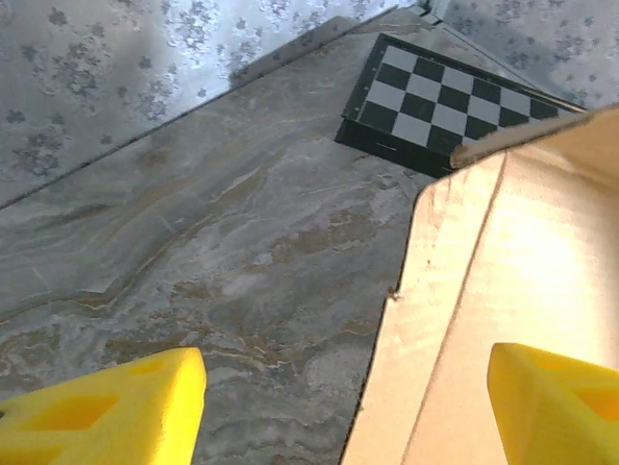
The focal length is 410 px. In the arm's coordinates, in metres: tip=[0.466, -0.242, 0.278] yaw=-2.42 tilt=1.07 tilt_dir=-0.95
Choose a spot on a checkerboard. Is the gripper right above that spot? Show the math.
Checkerboard: pixel (424, 104)
Spot straight below the gripper: (285, 462)
Error right in the image: about 0.135 m
Error up in the image: about 0.366 m
Image right, in the arm's axes = (cos(yaw), sin(yaw)) = (cos(-2.42), sin(-2.42)) = (-0.751, -0.661)
Image up, in the arm's axes = (-sin(yaw), cos(yaw)) = (0.661, -0.751)
Move = error right * image right + error up * image up = 0.135 * (-0.751, -0.661) + 0.366 * (0.661, -0.751) = (0.141, -0.364) m
Target = tip + move = (0.466, -0.242) + (0.141, -0.364) = (0.607, -0.606) m
Distance to move = sqrt(0.141^2 + (-0.364)^2) = 0.390 m
Lined up (within 0.02 m)? 0.390 >= 0.02, so no
